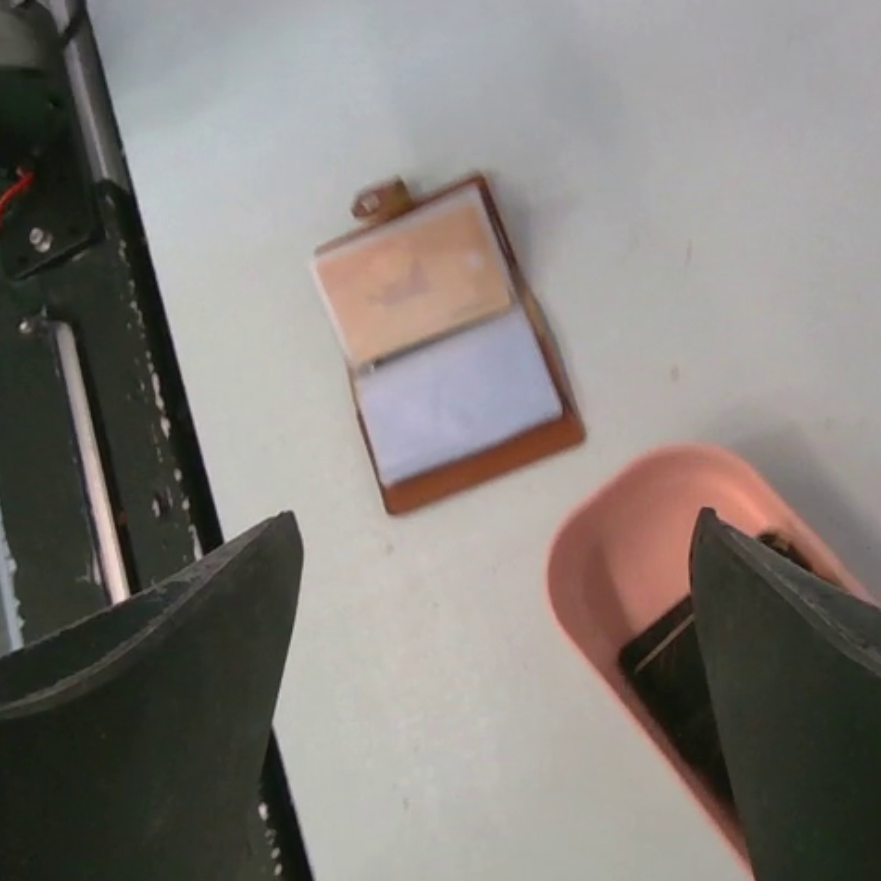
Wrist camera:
To reach the card holder at [404, 341], the pink tray at [622, 541] would have to move horizontally in the image, toward the left.
Toward the card holder at [404, 341], the pink tray at [622, 541] must move in the image in this vertical direction: up.
